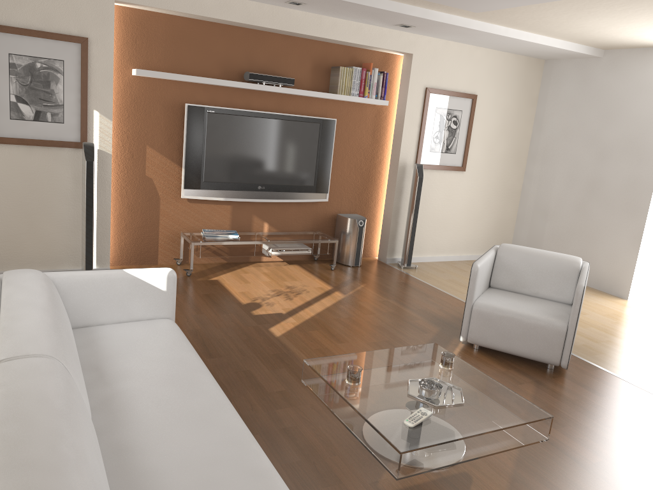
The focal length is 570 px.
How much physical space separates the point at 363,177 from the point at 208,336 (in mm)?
3074

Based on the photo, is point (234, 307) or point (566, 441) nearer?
point (566, 441)

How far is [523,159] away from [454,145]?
45.5 inches

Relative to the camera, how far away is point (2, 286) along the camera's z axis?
253 cm

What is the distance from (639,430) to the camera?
129 inches

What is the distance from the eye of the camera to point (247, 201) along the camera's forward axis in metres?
5.72

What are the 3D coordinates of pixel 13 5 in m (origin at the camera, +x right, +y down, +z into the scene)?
(-2.36, -1.80, 4.26)

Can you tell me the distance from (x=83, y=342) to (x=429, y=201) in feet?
15.1

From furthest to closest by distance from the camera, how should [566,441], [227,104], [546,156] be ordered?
[546,156]
[227,104]
[566,441]

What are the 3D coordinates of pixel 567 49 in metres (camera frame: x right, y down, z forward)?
(2.54, -2.06, 5.95)

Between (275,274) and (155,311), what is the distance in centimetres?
248

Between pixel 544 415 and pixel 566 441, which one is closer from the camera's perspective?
pixel 544 415

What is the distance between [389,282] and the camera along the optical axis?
5.74m

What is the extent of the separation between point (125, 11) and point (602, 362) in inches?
189

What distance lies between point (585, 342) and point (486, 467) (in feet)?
7.63

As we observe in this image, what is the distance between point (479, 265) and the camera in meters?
4.09

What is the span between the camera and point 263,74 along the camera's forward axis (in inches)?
212

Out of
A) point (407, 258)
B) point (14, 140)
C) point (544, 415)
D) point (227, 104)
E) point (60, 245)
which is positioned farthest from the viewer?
point (407, 258)

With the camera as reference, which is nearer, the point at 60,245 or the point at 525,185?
the point at 60,245

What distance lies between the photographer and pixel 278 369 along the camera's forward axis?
3.56 metres

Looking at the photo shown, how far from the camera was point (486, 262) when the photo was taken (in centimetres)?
429

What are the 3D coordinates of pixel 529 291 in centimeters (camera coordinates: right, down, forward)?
(160, 36, 445)

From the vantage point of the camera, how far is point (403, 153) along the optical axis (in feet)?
20.6
